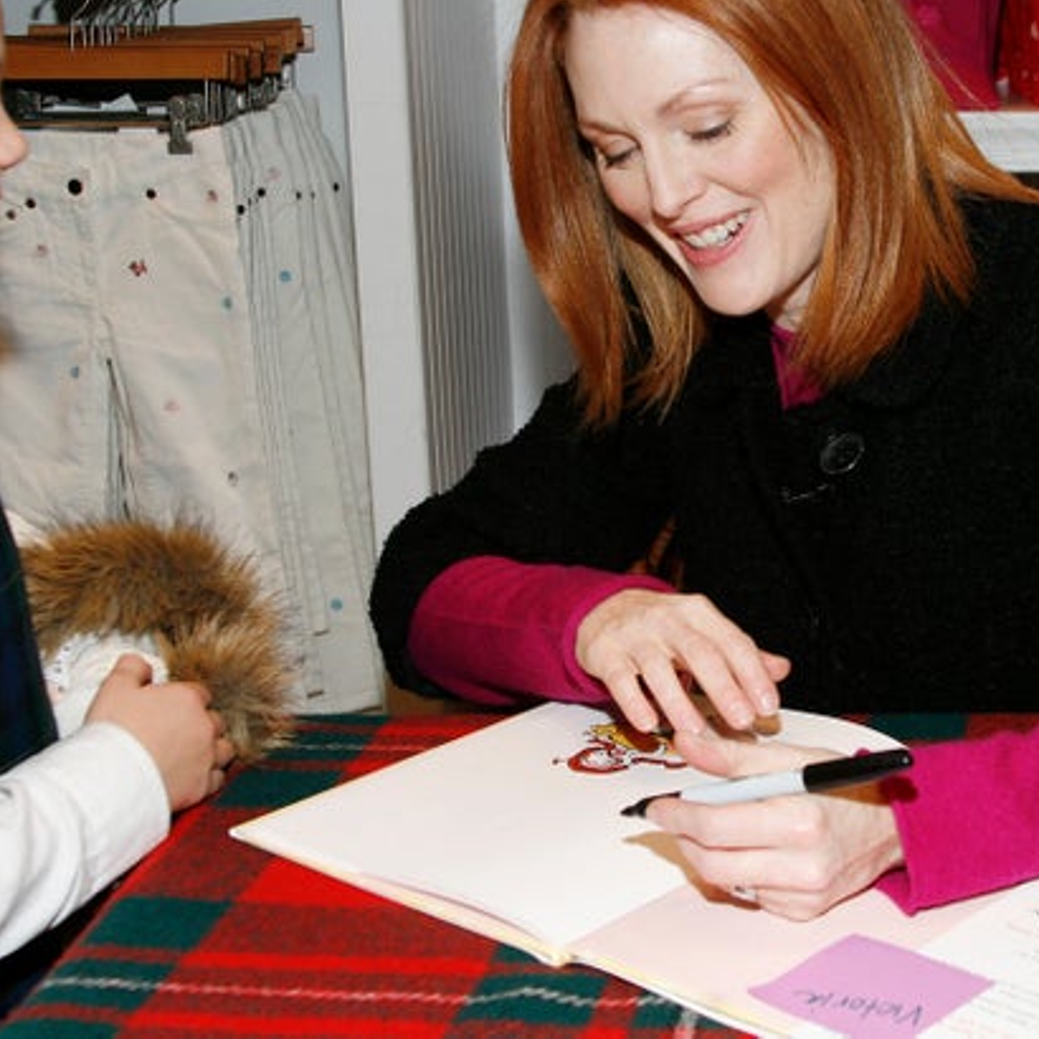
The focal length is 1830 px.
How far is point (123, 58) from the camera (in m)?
2.457
